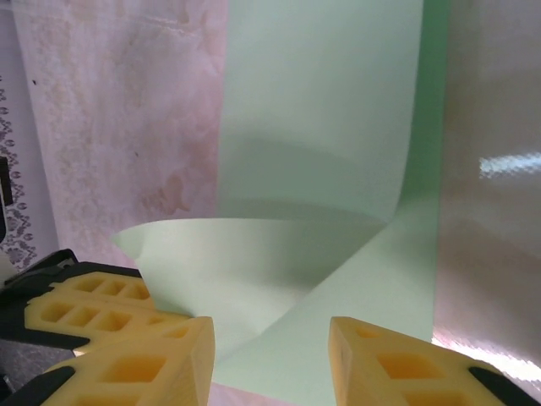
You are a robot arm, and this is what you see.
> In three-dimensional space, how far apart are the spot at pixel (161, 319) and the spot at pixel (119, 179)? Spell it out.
Twenty-two centimetres.
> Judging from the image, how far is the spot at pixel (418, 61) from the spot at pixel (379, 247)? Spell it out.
Six centimetres.
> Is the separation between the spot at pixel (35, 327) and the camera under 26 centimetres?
Yep.
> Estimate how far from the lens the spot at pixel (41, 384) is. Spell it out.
Six centimetres.
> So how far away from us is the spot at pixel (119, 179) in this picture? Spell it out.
Thirty-one centimetres.
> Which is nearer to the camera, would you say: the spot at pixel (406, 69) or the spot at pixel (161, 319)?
The spot at pixel (406, 69).
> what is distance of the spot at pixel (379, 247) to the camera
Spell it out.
Twelve centimetres.
